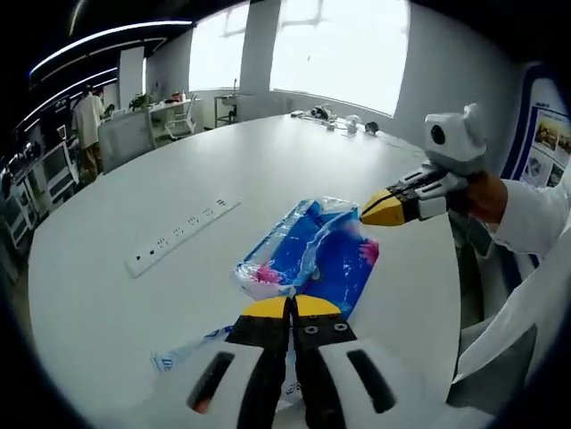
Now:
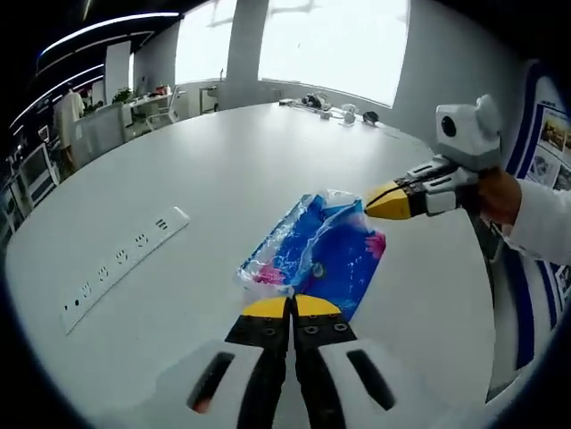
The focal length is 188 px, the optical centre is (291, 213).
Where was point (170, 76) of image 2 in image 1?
[184, 83]
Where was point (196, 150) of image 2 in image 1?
[232, 156]
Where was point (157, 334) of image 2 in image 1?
[225, 258]
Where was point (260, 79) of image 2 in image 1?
[271, 89]
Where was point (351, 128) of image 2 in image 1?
[353, 138]
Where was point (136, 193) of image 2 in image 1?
[193, 184]
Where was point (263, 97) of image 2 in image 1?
[275, 107]
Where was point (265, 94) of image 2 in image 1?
[277, 104]
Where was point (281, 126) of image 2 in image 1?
[294, 138]
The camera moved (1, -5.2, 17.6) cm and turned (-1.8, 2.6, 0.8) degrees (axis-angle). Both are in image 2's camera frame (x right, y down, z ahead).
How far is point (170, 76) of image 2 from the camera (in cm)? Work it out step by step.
In image 1: (184, 83)
Lens distortion: too large to triangulate
Depth ≈ 268.1 cm
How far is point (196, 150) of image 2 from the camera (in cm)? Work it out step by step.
In image 1: (232, 156)
Lens distortion: too large to triangulate
Depth ≈ 43.6 cm
